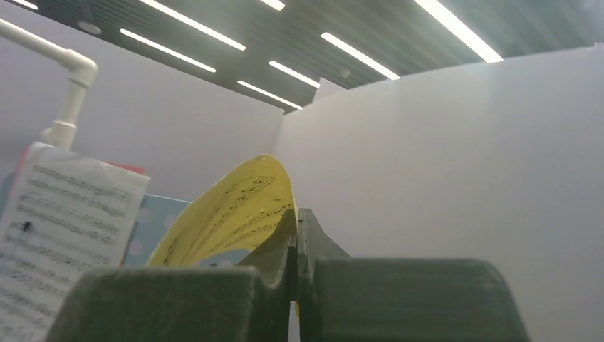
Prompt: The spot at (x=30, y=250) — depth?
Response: About 16.9 inches.

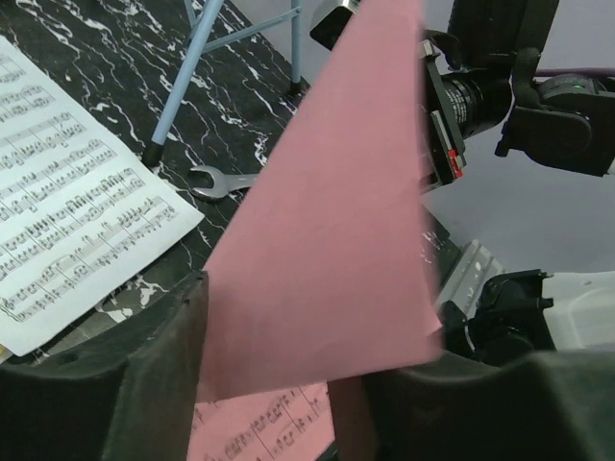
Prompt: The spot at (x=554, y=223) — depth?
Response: About 26.5 inches.

